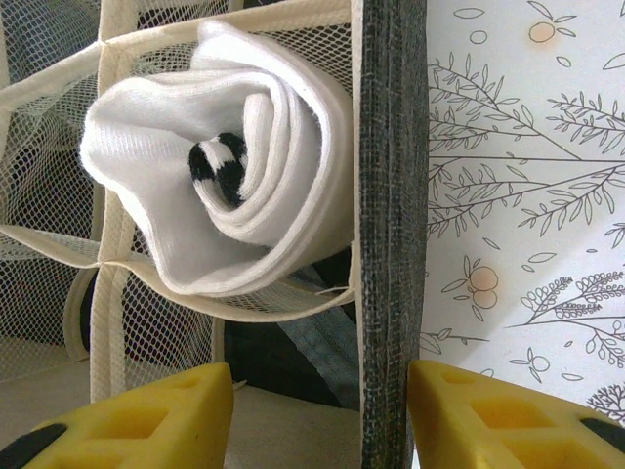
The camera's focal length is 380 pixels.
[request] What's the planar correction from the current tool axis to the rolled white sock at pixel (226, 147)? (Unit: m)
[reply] left by 0.02m, up by 0.05m
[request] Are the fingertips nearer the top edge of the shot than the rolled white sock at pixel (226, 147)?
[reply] no
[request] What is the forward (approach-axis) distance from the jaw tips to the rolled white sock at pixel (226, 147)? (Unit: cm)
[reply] approx. 2cm
